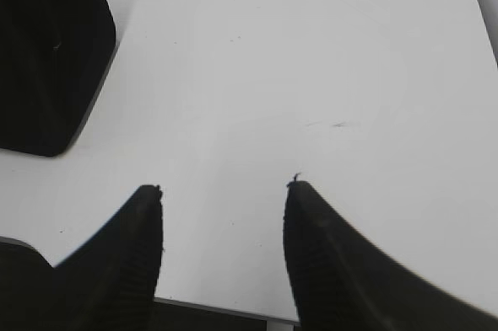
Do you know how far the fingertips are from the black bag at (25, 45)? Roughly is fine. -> My estimate: 28 centimeters.
